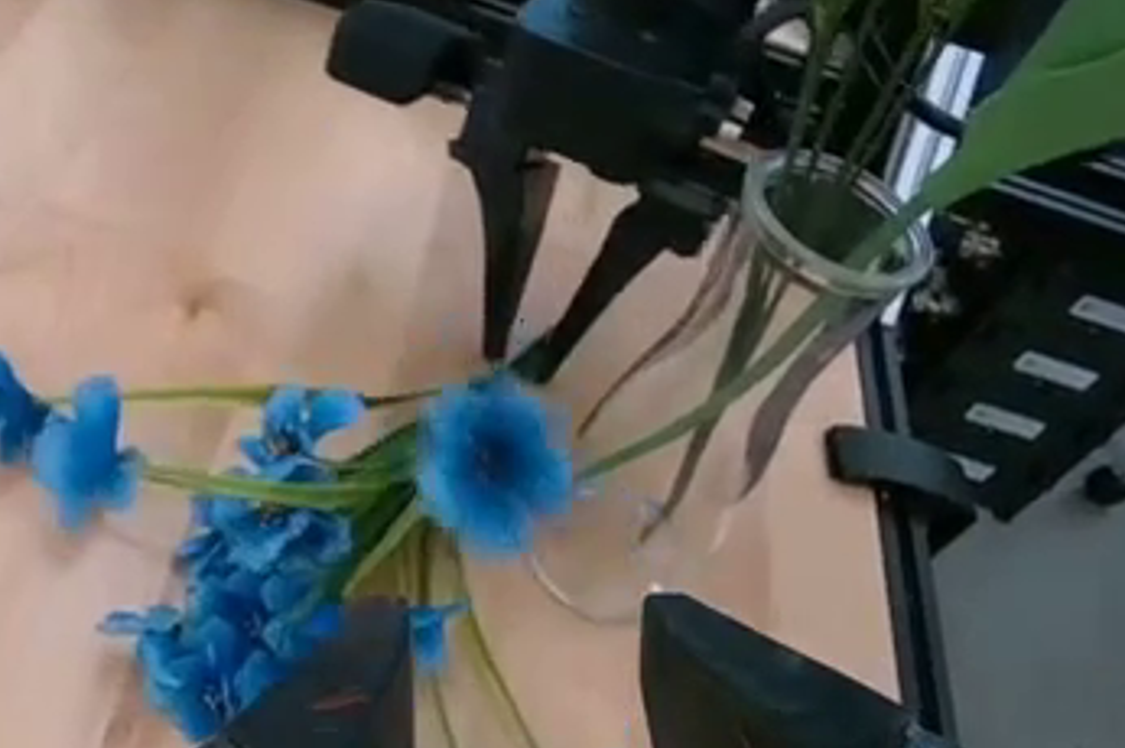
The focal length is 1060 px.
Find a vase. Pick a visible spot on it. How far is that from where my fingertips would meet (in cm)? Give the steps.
Where the fingertips would meet: pixel (523, 657), depth: about 11.0 cm
Vase: pixel (781, 310), depth: about 24.8 cm
Forward = object depth - fingertip depth = 24.8 - 11.0 = 13.8 cm
Right of the fingertips: about 7.4 cm
Down from the fingertips: about -5.7 cm
Straight-line distance = sqrt(forward^2 + right^2 + down^2) = sqrt(13.8^2 + 7.4^2 + (-5.7)^2) = 16.7 cm
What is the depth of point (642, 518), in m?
0.335
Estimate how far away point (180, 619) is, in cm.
28.8
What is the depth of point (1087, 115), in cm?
17.3
